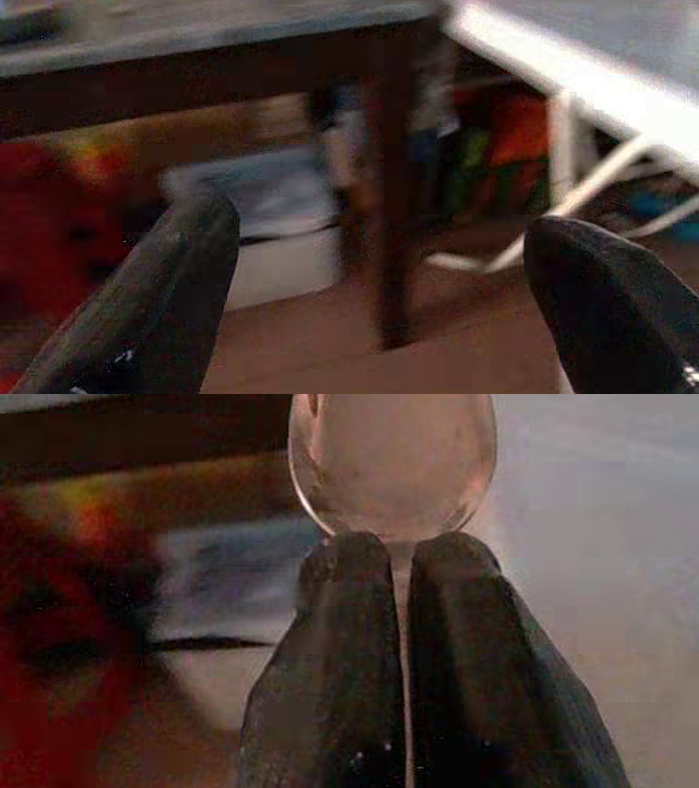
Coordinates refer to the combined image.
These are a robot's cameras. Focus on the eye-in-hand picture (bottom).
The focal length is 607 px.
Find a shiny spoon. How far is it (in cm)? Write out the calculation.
Location: (393, 406)
Opposite edges: (292, 469), (464, 523)
Size in pixels = √((464 - 292)² + (523 - 469)²) = 180 px
Real size ≈ 3.9 cm
Depth = focal length · real size / size in pixels = 607 · 3.9 / 180 = 13.2 cm
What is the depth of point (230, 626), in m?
0.915
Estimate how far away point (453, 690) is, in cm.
6.5
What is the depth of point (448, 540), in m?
0.091
